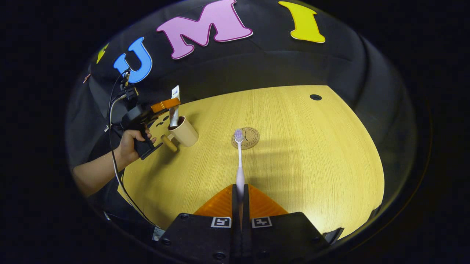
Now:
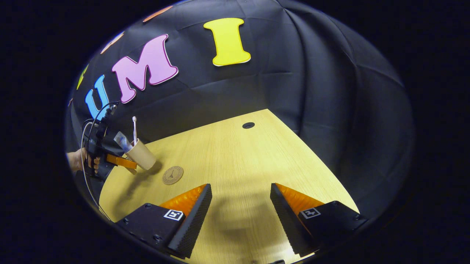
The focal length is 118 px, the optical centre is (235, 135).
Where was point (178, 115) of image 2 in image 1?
[243, 75]
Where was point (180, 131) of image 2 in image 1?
[239, 91]
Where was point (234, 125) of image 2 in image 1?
[301, 94]
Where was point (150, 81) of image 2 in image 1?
[216, 38]
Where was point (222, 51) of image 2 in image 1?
[300, 28]
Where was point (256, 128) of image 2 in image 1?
[324, 102]
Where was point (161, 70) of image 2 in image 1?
[230, 29]
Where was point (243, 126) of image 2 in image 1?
[310, 97]
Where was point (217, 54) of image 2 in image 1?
[295, 28]
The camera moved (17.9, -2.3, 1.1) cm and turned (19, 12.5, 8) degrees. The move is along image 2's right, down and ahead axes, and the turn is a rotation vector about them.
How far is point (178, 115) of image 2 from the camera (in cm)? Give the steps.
Match in image 1: (243, 75)
Lens distortion: too large to triangulate
Estimated depth ≈ 54.9 cm
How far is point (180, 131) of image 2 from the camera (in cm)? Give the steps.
Match in image 1: (239, 91)
Lens distortion: too large to triangulate
Estimated depth ≈ 62.1 cm
